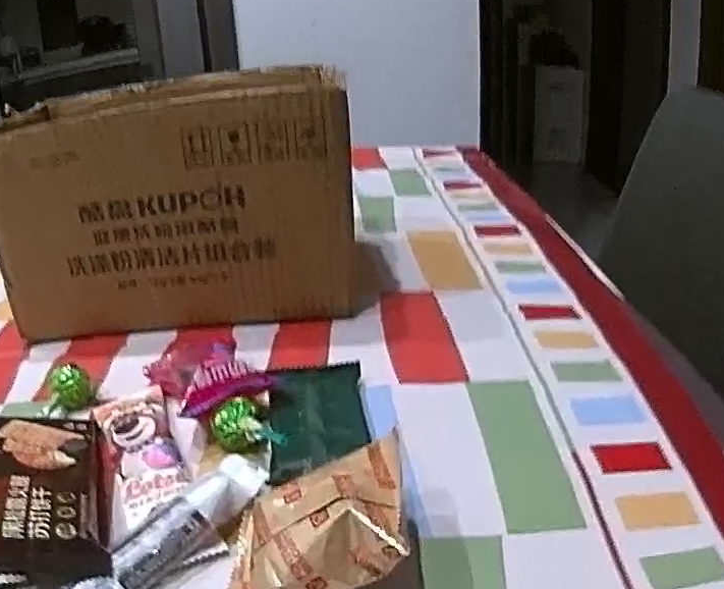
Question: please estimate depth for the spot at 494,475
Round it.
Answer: roughly 0.28 m

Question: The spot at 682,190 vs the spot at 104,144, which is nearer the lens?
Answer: the spot at 104,144

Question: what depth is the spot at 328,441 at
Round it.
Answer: roughly 0.29 m

